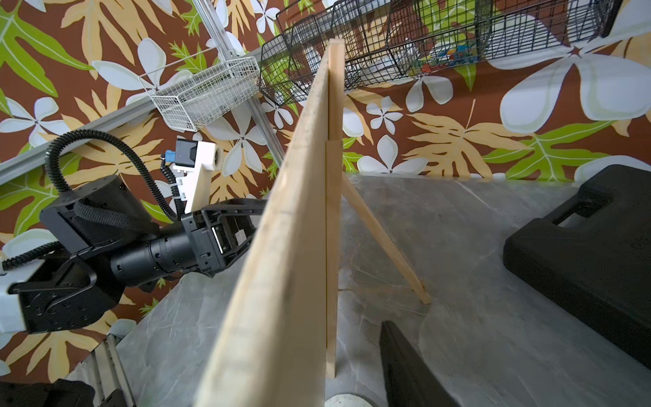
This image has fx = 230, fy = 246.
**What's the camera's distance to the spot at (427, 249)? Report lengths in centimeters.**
45.0 centimetres

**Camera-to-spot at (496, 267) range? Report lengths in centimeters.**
37.9 centimetres

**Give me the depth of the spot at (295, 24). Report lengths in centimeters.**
55.1 centimetres

